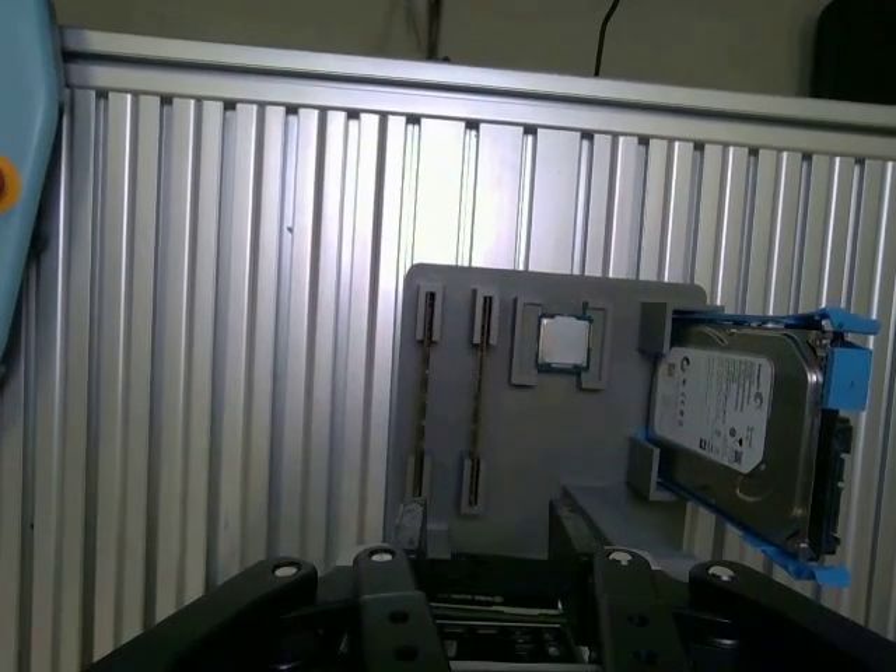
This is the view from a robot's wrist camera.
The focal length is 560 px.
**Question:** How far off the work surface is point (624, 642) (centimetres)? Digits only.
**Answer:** 30.0

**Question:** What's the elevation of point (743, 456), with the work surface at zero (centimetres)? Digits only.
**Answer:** 11.3

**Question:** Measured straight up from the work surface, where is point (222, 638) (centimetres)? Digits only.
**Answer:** 29.1

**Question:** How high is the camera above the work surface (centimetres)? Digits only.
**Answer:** 37.3

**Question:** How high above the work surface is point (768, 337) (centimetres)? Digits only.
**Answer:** 12.2

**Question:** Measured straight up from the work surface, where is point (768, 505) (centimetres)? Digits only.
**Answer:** 13.3

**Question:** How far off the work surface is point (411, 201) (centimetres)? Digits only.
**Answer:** 0.0

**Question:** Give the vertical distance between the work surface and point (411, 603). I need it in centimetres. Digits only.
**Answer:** 28.7

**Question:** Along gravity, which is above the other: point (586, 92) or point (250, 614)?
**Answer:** point (250, 614)

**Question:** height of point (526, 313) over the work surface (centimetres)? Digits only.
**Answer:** 1.5

